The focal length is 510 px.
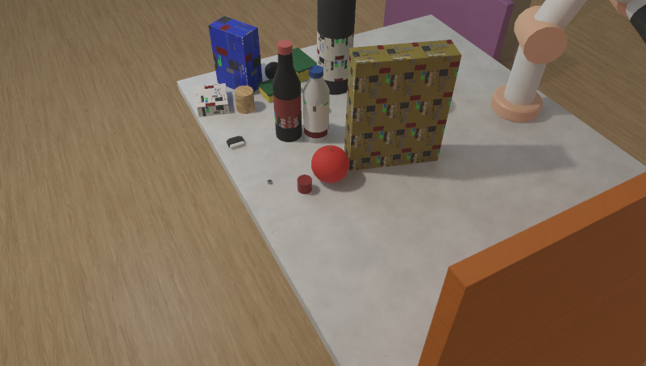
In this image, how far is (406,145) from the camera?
3.482 ft

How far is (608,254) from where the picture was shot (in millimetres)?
484

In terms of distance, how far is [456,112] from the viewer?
123.6 cm

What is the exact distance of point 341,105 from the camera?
125.1cm

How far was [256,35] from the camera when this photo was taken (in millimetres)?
1201

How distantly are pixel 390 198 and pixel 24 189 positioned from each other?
66.32 inches

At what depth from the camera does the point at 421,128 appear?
1.03 meters

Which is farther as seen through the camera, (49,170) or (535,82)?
(49,170)

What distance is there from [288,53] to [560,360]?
713 millimetres

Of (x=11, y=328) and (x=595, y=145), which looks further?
(x=11, y=328)

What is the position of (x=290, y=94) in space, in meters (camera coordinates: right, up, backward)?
(-0.067, 0.184, -1.062)

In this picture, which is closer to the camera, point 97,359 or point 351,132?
point 351,132

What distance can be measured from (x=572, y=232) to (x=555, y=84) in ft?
8.22

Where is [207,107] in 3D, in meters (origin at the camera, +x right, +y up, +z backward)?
(-0.272, 0.177, -1.199)

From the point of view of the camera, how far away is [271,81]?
1.28 m

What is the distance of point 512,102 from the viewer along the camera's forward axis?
1204 millimetres

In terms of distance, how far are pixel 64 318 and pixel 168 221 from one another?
47.8 cm

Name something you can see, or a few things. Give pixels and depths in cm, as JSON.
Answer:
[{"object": "cylinder", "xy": [304, 184], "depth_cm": 102.0}, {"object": "bottle", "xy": [286, 95], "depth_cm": 106.1}, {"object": "box", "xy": [212, 99], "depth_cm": 121.4}]
